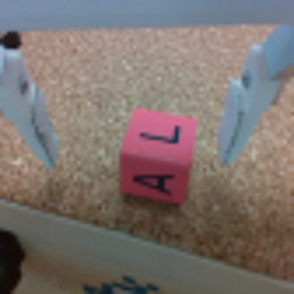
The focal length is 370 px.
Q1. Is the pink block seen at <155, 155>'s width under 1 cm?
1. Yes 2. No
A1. 2.

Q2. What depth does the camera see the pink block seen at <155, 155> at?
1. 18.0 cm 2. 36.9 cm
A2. 1.

